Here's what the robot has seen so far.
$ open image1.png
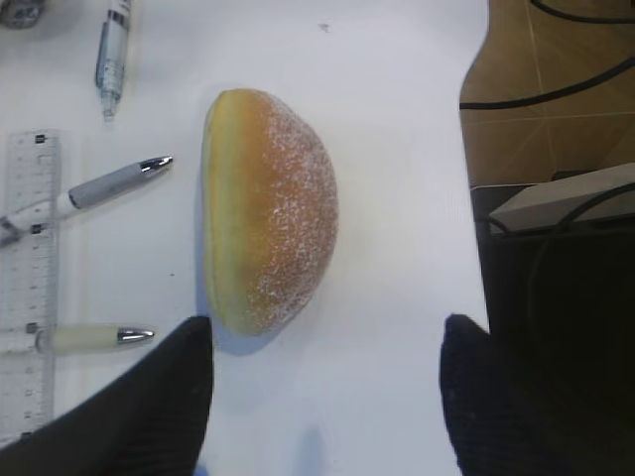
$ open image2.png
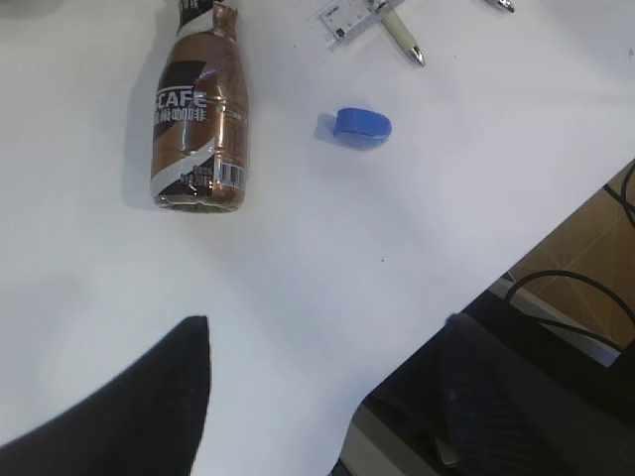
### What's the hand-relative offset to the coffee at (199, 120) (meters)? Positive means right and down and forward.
[-0.074, -0.025, 0.192]

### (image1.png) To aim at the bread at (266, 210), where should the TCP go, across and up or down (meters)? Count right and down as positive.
[-0.025, -0.004]

